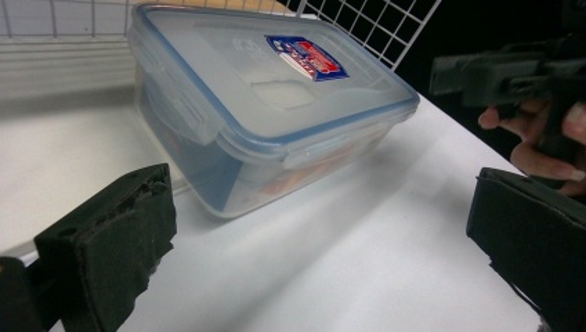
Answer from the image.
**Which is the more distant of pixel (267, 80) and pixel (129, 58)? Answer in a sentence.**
Pixel (129, 58) is the farther one.

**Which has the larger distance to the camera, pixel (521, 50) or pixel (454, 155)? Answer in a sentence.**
I think pixel (454, 155).

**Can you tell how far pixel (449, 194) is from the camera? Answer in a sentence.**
The camera is 32.6 centimeters from pixel (449, 194).

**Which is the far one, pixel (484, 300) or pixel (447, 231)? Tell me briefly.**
Pixel (447, 231), I'd say.

